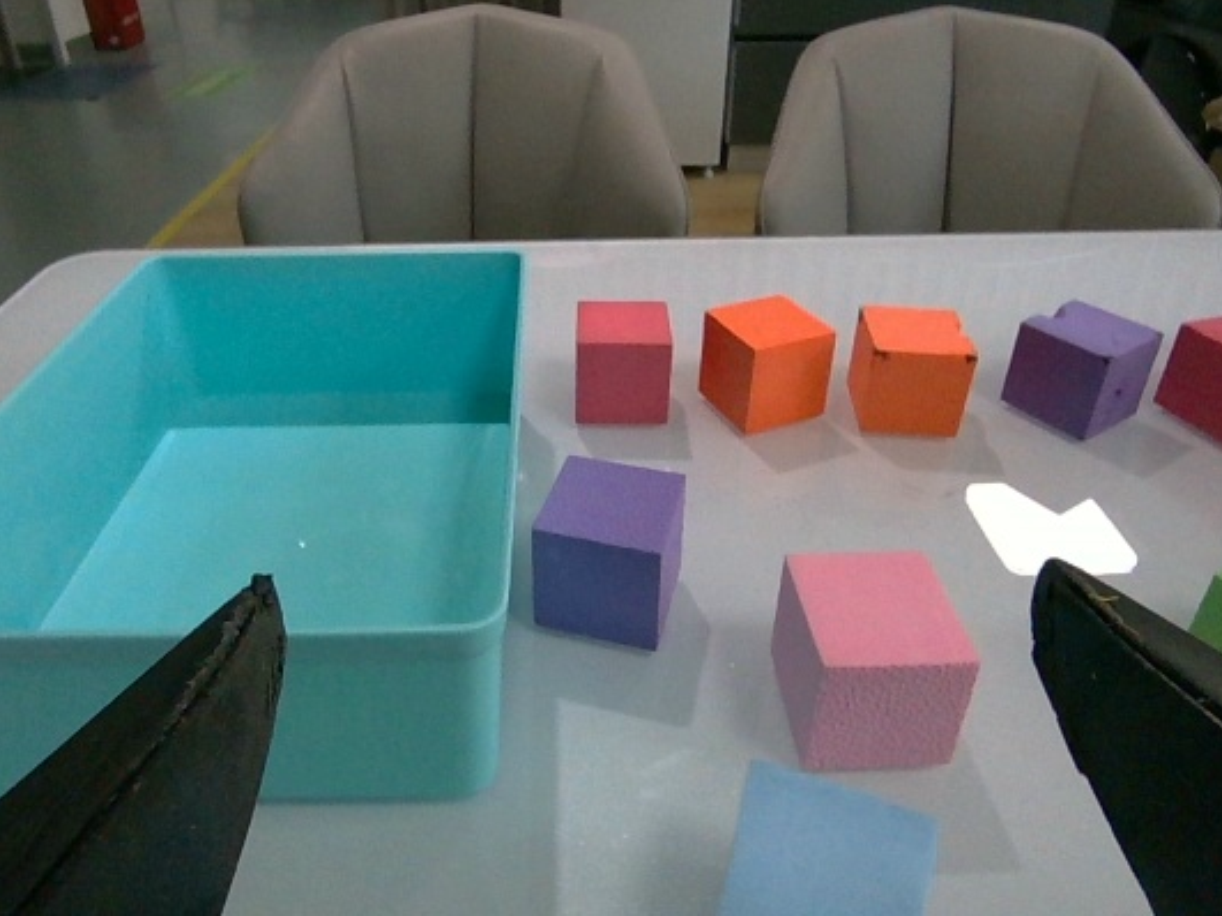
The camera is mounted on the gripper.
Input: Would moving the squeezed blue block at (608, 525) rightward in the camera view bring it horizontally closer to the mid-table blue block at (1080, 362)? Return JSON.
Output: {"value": "yes"}
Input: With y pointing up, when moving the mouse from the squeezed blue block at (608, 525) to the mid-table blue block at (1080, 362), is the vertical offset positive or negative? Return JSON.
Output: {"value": "positive"}
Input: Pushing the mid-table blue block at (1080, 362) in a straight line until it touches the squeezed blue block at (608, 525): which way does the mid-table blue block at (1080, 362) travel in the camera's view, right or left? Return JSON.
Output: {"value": "left"}
